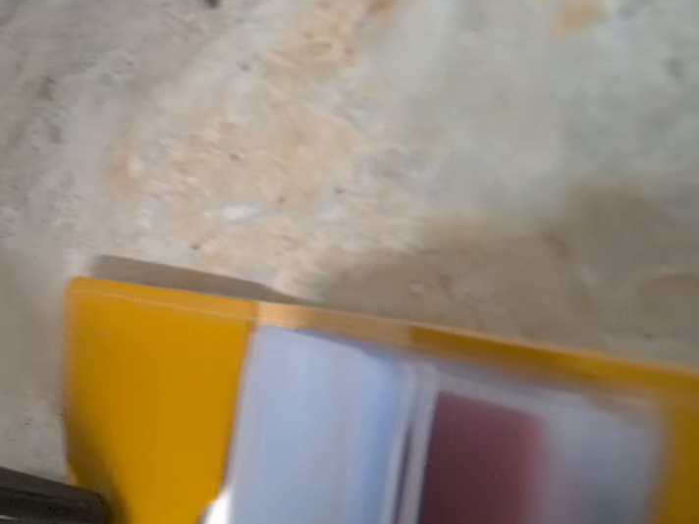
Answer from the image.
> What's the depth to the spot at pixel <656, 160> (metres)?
0.119m
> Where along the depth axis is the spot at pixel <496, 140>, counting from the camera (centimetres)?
13.1cm
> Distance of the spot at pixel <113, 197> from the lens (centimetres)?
17.4cm
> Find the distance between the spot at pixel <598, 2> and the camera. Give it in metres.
0.126m
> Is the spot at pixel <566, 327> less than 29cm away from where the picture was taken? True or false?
True
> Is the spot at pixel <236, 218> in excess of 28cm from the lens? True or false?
False
